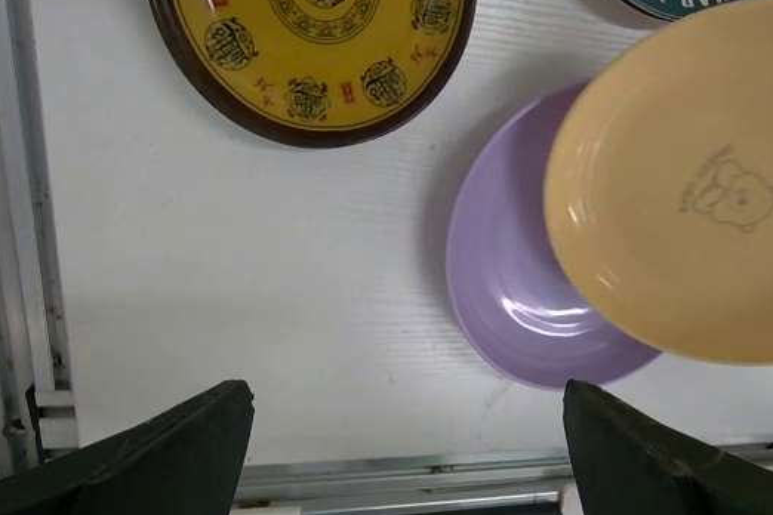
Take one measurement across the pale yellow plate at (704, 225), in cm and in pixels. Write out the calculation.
Real size ≈ 17.6 cm
Edges: (720, 6), (720, 361)
Size in pixels = 361 − 6 = 355 px
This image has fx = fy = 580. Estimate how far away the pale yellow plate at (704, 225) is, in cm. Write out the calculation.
Depth = focal length × real size ÷ size in pixels = 580 × 17.6 ÷ 355 = 28.8 cm
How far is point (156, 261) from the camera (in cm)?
31.5
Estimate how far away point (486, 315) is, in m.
0.367
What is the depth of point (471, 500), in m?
0.439
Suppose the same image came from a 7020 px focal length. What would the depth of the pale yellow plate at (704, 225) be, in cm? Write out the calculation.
Depth = focal length × real size ÷ size in pixels = 7020 × 17.6 ÷ 355 = 348.0 cm
